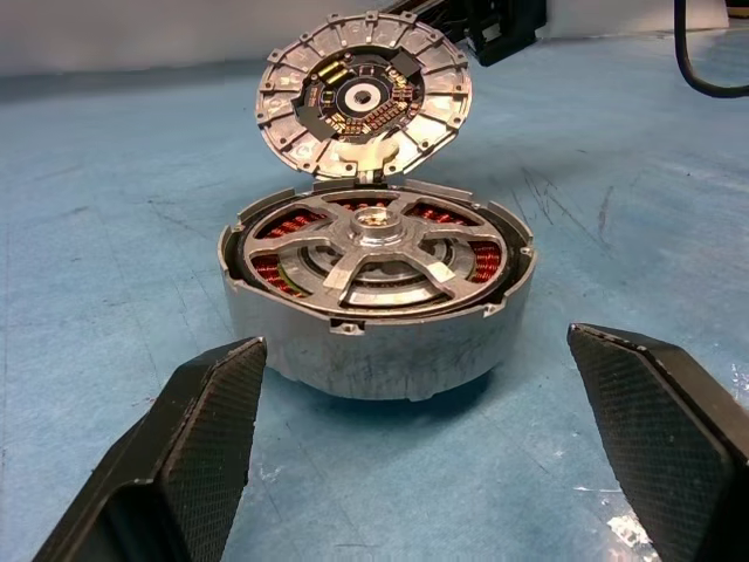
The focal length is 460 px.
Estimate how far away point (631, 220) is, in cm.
22.9
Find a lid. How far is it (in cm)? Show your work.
Pixel: (365, 96)
Opposite edges: (258, 97), (471, 97)
Span in pixels = 471 - 258 = 213 px
True span ≈ 9.2 cm
Distance = focal length * true span / span in pixels = 460 * 9.2 / 213 = 19.9 cm
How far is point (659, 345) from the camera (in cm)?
8.0
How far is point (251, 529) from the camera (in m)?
0.103
